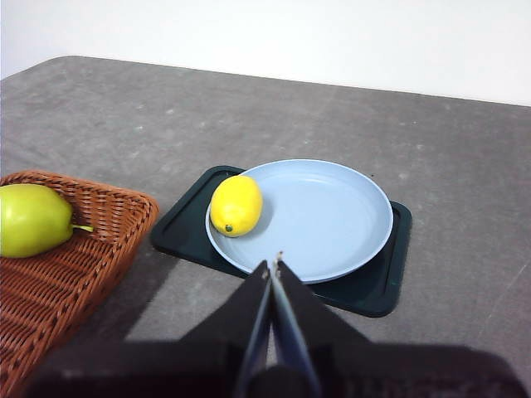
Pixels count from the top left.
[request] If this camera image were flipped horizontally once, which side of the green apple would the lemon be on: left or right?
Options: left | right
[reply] left
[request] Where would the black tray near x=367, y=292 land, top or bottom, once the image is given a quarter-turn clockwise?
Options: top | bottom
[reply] bottom
